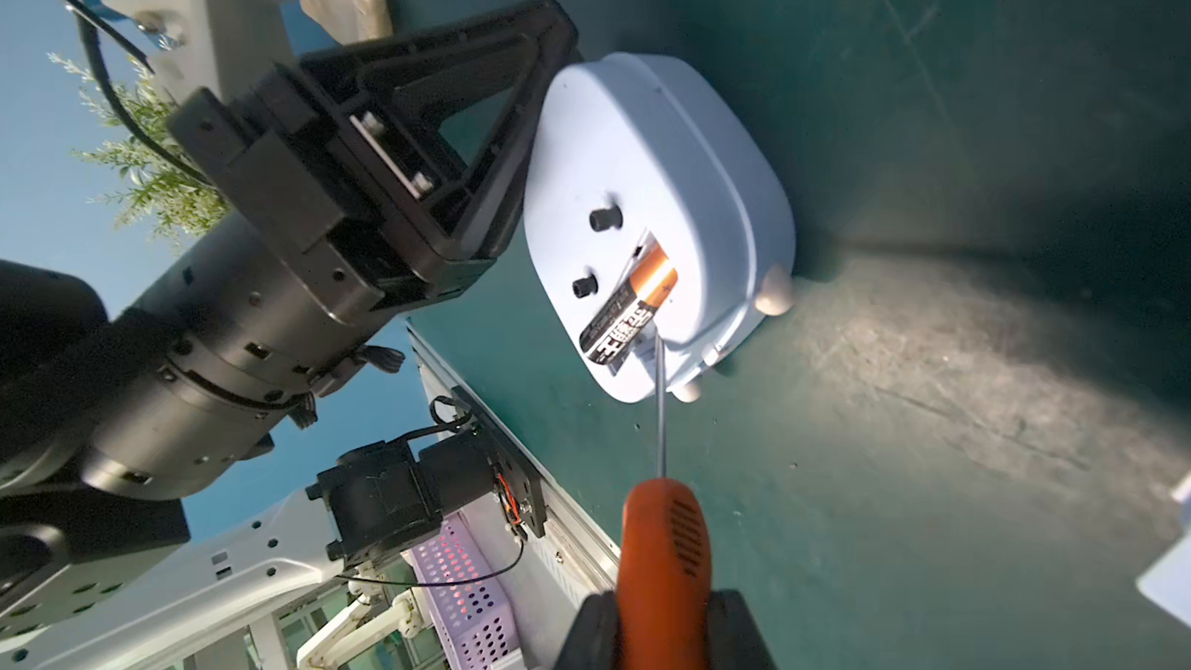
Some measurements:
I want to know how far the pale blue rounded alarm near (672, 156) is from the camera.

12.9cm

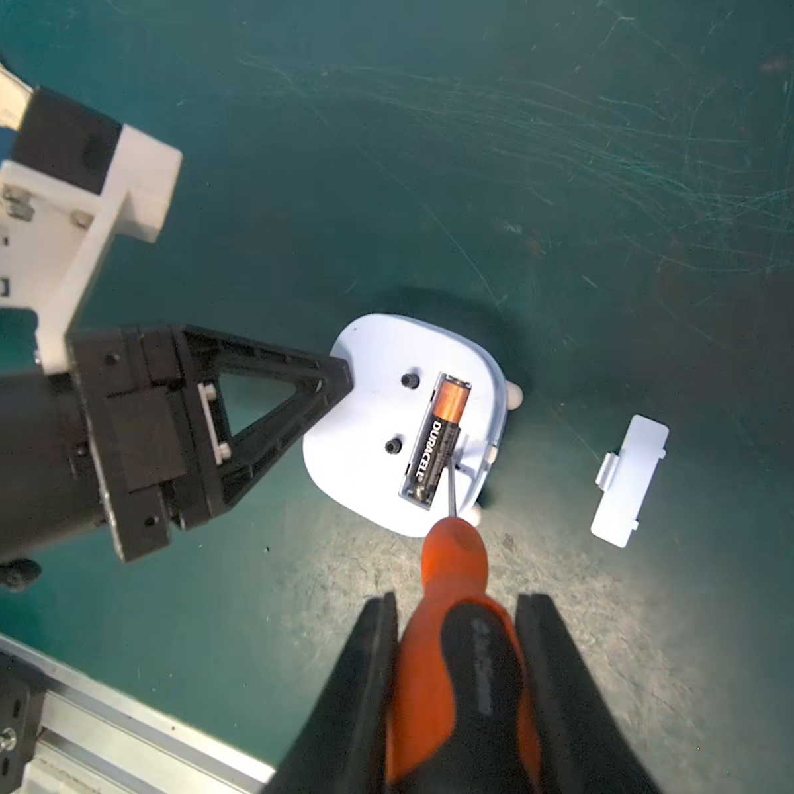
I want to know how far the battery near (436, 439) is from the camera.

20.1cm

